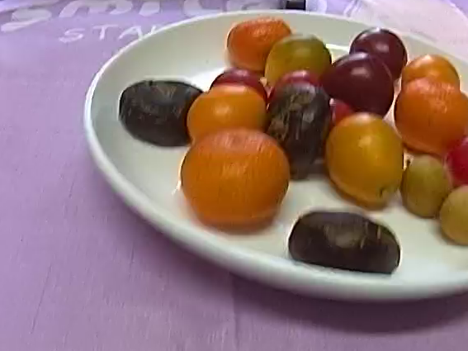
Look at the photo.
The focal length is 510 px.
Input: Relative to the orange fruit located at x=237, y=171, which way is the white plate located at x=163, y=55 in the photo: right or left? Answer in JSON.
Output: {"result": "left"}
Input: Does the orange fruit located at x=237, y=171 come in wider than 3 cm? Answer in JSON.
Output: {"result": true}
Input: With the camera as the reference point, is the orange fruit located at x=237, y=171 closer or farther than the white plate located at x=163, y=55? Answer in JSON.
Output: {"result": "closer"}
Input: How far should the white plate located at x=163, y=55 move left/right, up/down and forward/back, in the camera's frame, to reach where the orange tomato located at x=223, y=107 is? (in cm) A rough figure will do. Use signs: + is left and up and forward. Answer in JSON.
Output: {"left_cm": -4, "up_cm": -5, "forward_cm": -7}
